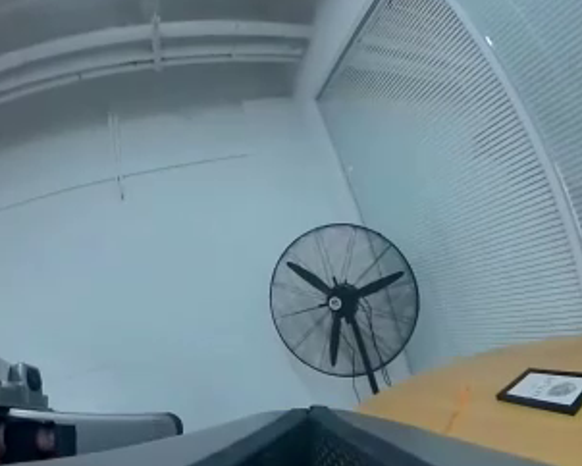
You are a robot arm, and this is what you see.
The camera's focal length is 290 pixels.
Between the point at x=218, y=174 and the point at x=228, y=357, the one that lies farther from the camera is the point at x=218, y=174.
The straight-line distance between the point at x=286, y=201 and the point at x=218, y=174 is 0.47 m.
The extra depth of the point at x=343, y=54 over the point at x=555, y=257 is 0.82 m.
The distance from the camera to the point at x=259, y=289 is 1.70 m.
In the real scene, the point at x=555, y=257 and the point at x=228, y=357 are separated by 1.61 m, point to point.
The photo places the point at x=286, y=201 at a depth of 1.91 m.
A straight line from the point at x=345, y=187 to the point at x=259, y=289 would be 0.83 m long.
